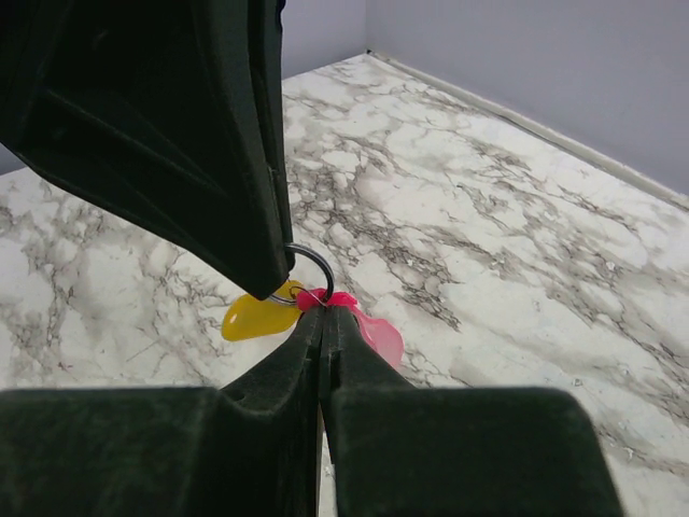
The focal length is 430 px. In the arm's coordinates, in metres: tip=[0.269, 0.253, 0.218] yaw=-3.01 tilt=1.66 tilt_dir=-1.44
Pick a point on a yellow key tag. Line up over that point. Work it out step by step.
Yellow key tag: at (250, 318)
Going straight down, the gripper lands at: (339, 493)
Error right in the picture ~ -0.032 m
Error up in the picture ~ 0.011 m
Picture right, in the arm's axes = (cos(yaw), sin(yaw)) = (cos(-3.01), sin(-3.01)) = (-0.991, -0.131)
Picture up, in the arm's axes = (-sin(yaw), cos(yaw)) = (0.131, -0.991)
Move = error right * picture right + error up * picture up = -0.032 * (-0.991, -0.131) + 0.011 * (0.131, -0.991) = (0.033, -0.007) m
Goal = tip + move = (0.269, 0.253) + (0.033, -0.007) = (0.302, 0.246) m
Distance to move = sqrt(0.033**2 + (-0.007)**2) = 0.034 m
Already lined up (within 0.02 m)? 0.034 >= 0.02, so no
